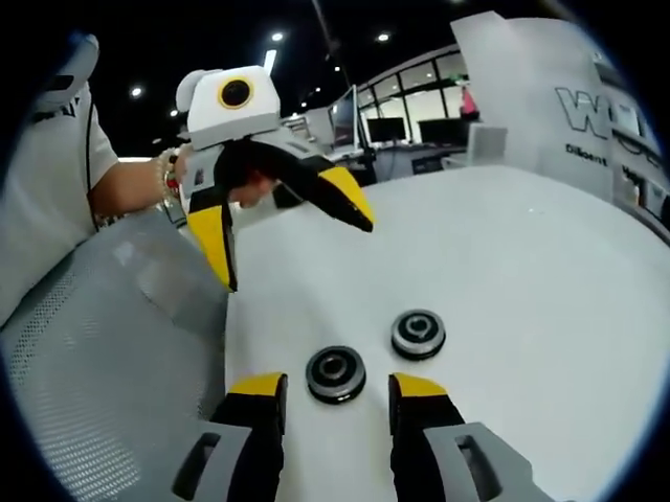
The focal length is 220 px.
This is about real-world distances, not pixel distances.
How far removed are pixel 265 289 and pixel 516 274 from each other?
1.032 ft

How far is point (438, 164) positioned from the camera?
190.0cm

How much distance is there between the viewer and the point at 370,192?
59.6 centimetres

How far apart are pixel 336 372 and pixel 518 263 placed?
0.252 m

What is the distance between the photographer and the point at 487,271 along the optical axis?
215 mm

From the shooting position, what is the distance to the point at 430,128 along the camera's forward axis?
275.0cm

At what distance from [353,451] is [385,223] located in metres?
0.348

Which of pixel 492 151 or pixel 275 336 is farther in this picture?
pixel 492 151

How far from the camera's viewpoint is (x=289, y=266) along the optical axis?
318 millimetres

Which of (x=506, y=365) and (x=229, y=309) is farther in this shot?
(x=229, y=309)

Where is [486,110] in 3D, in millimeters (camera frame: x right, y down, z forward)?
(1526, -1612, 1447)

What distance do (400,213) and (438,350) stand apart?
0.319 meters

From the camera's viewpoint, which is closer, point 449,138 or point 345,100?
point 345,100

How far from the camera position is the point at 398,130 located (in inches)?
94.87

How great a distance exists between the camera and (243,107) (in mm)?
122

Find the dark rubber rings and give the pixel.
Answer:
(315, 366)

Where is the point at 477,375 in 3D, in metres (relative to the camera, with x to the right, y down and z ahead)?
(0.101, 0.079, 0.122)

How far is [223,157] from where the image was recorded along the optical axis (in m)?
0.141
